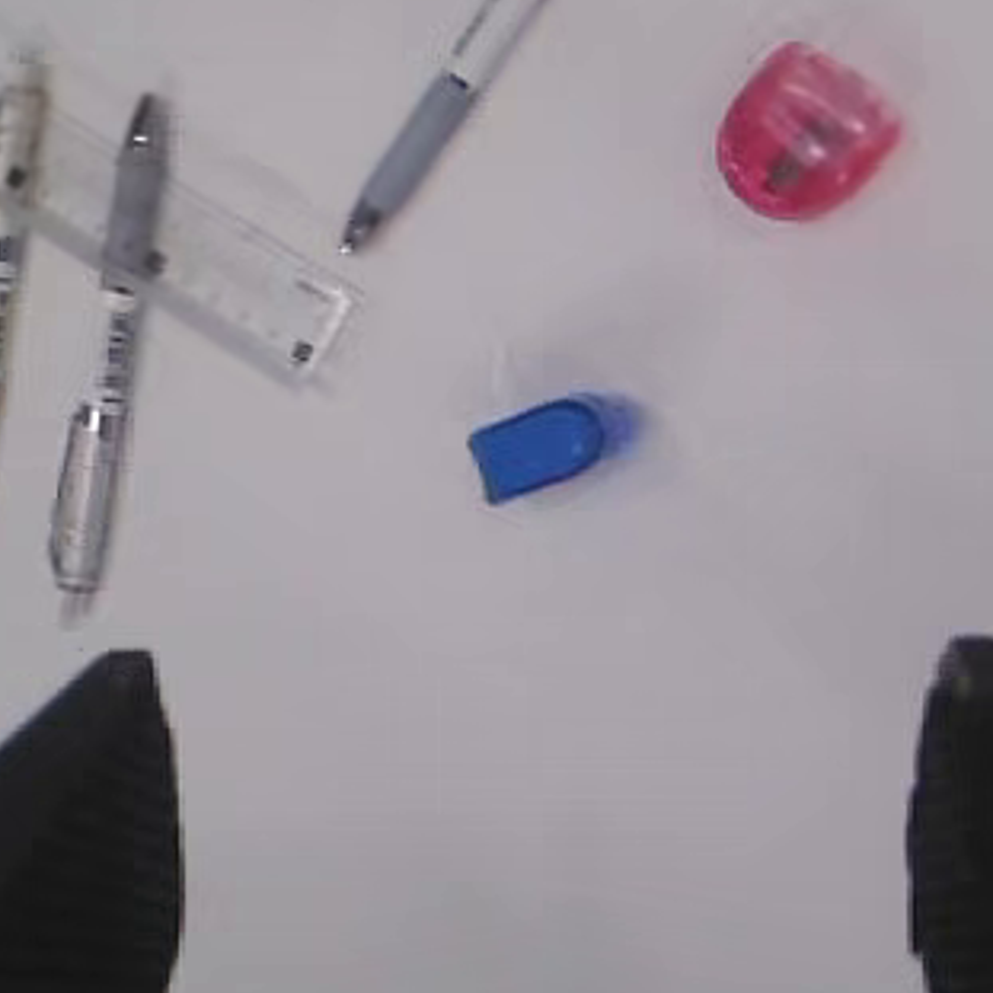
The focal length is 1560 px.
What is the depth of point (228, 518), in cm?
43.5
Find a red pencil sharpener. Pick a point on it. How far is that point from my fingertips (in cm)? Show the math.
Where the fingertips would meet: pixel (532, 689), depth ≈ 12.1 cm
Red pencil sharpener: pixel (809, 132), depth ≈ 38.0 cm
Forward = object depth - fingertip depth = 38.0 - 12.1 = 25.9 cm
Right of the fingertips ≈ 6.5 cm
Down from the fingertips ≈ -8.1 cm
Straight-line distance = √(forward² + right² + down²) = √(25.9² + 6.5² + (-8.1)²) = 27.9 cm
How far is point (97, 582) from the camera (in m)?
0.444
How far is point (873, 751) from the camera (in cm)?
38.8
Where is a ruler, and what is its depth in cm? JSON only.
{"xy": [234, 279], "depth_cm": 43.4}
